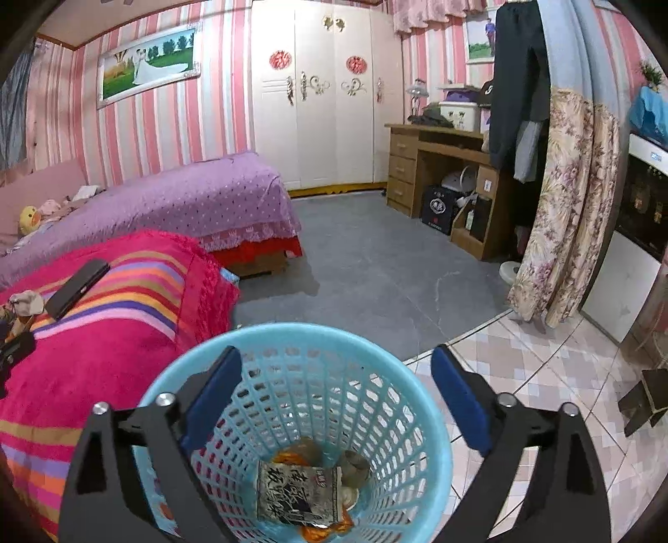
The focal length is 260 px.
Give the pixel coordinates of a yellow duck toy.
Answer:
[30,218]

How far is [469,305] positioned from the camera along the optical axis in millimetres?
1030

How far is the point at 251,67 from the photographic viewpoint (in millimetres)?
1633

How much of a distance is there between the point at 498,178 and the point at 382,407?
1349mm

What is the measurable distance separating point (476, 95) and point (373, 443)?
2038 millimetres

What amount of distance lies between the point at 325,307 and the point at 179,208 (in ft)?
2.385

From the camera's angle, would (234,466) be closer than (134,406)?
No

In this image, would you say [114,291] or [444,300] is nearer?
[114,291]

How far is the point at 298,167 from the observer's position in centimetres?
229.2

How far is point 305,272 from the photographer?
4.215 feet

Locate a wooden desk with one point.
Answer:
(439,167)

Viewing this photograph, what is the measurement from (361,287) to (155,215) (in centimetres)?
95.7

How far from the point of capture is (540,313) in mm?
824

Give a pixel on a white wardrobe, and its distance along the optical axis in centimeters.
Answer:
[317, 105], 203.3 centimeters

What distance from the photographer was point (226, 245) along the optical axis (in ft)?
3.319

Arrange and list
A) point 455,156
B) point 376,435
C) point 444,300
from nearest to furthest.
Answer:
point 376,435 → point 444,300 → point 455,156

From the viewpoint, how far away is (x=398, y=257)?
1.402 m

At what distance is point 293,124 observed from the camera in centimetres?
205.3

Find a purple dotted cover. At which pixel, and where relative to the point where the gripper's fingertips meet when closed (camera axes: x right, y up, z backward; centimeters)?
(201, 201), offset (-53.3, 32.7, -76.6)

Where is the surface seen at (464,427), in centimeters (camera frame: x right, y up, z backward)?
(4.7, -5.6, -7.2)

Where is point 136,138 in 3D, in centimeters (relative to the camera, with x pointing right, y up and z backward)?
(-221.6, 151.3, -191.7)
